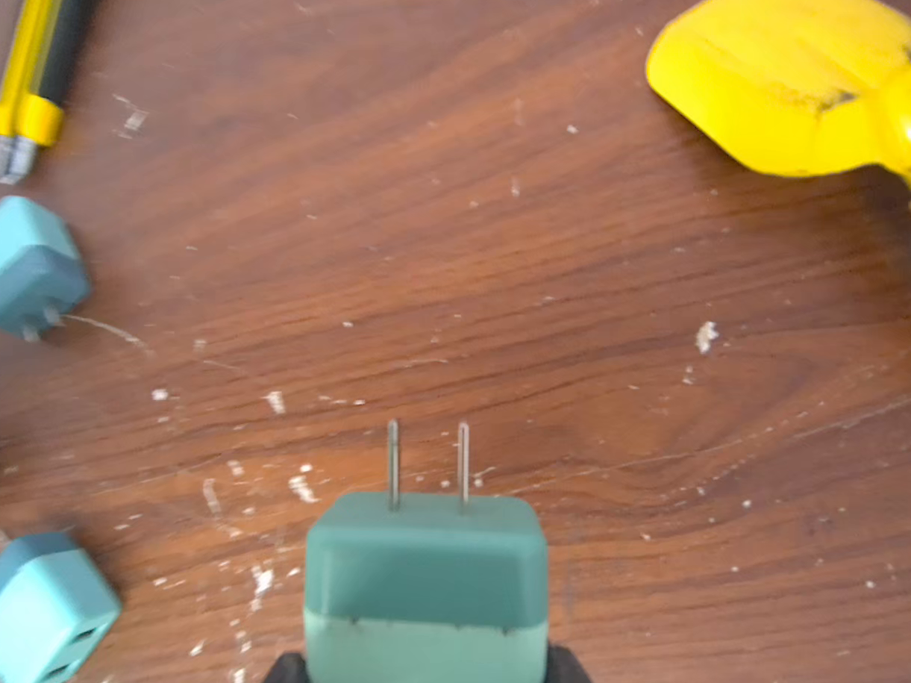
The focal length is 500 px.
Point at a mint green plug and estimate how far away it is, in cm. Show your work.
Location: (424, 581)
Edge pixels: (307, 647), (545, 656)
Apparent size = √((545 − 307)² + (656 − 647)²) = 238 px
True size ≈ 3.9 cm
Depth = focal length × true size / apparent size = 500 × 3.9 / 238 = 8.2 cm
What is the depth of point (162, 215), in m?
0.26
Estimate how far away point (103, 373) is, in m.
0.25
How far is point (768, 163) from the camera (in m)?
0.17
